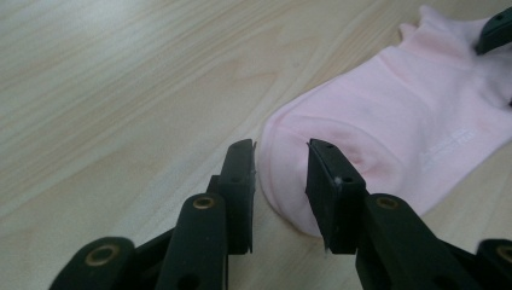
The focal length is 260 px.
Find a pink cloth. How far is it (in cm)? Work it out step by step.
Location: (413, 114)
Endpoints: (351, 70), (442, 197)
Span in the image = √((442 - 351)² + (197 - 70)²) = 156 px
Actual span ≈ 7.9 cm
Depth = focal length × actual span / span in the image = 260 × 7.9 / 156 = 13.2 cm
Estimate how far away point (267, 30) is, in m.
0.16
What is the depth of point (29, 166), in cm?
11.5
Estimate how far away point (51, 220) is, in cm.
10.7
